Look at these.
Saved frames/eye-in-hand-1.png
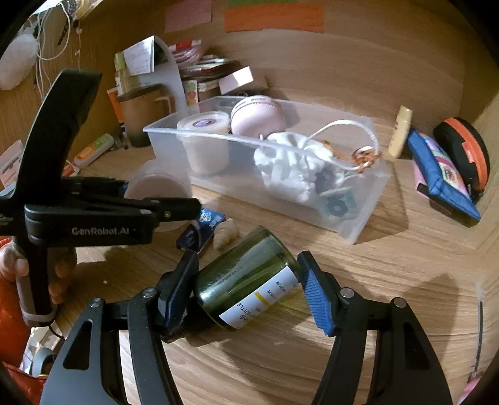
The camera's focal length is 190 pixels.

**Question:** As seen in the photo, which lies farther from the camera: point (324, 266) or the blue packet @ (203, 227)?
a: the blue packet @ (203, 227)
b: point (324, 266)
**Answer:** a: the blue packet @ (203, 227)

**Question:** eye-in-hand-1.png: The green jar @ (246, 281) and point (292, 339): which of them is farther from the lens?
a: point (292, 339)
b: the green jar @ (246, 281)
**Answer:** a: point (292, 339)

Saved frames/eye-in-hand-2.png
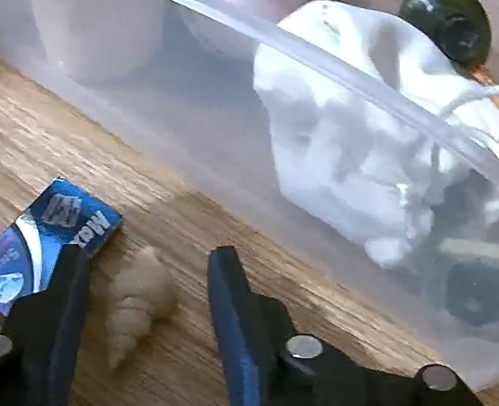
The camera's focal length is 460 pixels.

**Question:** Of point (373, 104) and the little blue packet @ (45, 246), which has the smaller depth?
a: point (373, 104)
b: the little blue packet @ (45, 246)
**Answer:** a: point (373, 104)

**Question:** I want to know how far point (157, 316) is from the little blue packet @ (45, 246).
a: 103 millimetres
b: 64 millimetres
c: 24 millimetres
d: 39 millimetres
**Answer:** d: 39 millimetres

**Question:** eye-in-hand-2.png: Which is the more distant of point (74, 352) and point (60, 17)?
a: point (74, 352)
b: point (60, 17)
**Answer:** b: point (60, 17)

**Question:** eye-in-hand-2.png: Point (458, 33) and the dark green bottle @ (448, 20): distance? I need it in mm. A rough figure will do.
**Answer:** 9 millimetres.

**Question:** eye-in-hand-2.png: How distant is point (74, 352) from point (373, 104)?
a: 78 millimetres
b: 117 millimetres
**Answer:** a: 78 millimetres

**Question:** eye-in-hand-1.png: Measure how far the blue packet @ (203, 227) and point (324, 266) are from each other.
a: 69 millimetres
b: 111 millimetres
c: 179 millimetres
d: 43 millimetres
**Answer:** b: 111 millimetres

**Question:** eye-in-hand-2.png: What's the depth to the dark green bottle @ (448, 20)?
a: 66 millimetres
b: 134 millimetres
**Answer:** b: 134 millimetres

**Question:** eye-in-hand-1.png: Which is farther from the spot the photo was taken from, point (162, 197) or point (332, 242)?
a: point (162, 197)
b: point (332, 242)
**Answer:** b: point (332, 242)

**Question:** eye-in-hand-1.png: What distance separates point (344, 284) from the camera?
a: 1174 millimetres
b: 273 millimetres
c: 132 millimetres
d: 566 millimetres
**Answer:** c: 132 millimetres

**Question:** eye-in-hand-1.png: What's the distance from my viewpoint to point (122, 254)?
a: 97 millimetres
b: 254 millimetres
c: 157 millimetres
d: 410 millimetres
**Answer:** c: 157 millimetres

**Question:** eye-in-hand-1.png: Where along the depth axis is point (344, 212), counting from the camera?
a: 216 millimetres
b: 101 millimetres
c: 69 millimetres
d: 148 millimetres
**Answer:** d: 148 millimetres

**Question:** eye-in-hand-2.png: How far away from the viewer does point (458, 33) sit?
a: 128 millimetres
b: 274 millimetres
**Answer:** a: 128 millimetres

